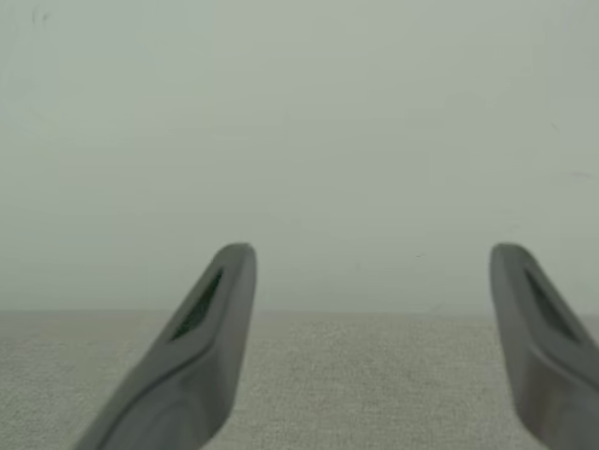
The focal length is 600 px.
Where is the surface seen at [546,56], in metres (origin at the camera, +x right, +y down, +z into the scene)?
(0.233, -0.160, 0.537)

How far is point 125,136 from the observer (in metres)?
0.666

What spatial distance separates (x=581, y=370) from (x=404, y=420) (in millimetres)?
292

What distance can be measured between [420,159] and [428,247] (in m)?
0.099

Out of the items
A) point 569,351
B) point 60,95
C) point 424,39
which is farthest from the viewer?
point 60,95

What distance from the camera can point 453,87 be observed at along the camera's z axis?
22.33 inches

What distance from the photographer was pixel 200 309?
95 mm

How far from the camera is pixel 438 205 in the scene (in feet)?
2.010

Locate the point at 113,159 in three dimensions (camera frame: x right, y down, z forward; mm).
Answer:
(-204, -72, 679)

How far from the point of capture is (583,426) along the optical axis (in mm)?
70

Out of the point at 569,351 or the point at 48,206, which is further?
the point at 48,206

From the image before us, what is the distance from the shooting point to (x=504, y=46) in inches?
21.39

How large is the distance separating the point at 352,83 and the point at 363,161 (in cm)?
7.9

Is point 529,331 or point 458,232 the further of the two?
point 458,232

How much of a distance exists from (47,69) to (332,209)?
337 millimetres

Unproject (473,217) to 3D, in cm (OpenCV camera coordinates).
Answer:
(18.3, -0.8, 60.9)

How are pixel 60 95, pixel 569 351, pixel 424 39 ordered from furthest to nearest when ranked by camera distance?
pixel 60 95 → pixel 424 39 → pixel 569 351

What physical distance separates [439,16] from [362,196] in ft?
0.641

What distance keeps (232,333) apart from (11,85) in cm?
67.9

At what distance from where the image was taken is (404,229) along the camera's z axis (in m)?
0.631

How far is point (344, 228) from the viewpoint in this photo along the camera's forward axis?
0.645 metres

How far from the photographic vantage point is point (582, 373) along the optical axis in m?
0.075

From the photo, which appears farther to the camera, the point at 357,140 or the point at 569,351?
the point at 357,140
